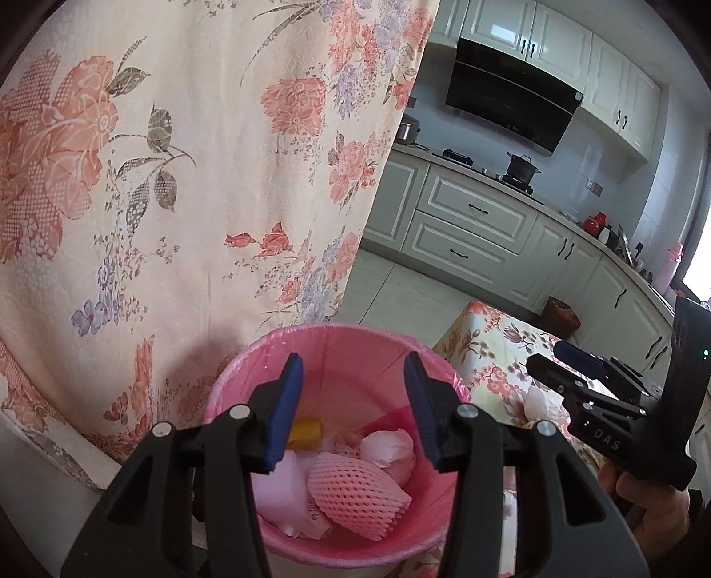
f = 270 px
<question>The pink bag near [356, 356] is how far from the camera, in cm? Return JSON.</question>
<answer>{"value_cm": 30.8}</answer>
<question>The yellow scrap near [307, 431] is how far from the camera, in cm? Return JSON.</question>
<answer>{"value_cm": 30.6}</answer>
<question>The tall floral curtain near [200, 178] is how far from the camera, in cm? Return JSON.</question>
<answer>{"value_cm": 17.5}</answer>
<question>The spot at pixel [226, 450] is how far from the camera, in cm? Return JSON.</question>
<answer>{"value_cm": 5.9}</answer>
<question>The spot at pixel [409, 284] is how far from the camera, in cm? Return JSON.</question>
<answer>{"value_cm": 172.2}</answer>
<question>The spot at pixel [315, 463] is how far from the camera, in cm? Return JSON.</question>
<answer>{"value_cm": 26.4}</answer>
